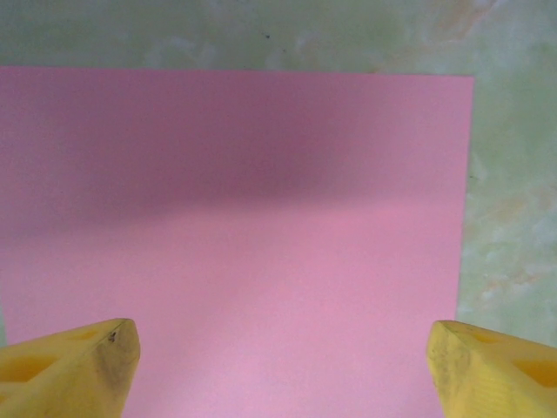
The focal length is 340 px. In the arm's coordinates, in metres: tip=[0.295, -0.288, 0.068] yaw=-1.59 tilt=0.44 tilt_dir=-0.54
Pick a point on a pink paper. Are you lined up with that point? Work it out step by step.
Pink paper: pixel (267, 217)
Spot straight below the gripper: (254, 262)
Error right in the image: about 0.005 m
Error up in the image: about 0.019 m
Image right, in the arm's axes = (cos(yaw), sin(yaw)) = (cos(-1.59), sin(-1.59)) = (-0.019, -1.000)
Image up, in the arm's axes = (-sin(yaw), cos(yaw)) = (1.000, -0.019)
Move = error right * image right + error up * image up = 0.005 * (-0.019, -1.000) + 0.019 * (1.000, -0.019) = (0.019, -0.005) m
Target = tip + move = (0.295, -0.288) + (0.019, -0.005) = (0.314, -0.293) m
Distance to move = sqrt(0.019^2 + (-0.005)^2) = 0.01965 m
Lined up (within 0.02 m)? 0.01965 < 0.02, so yes
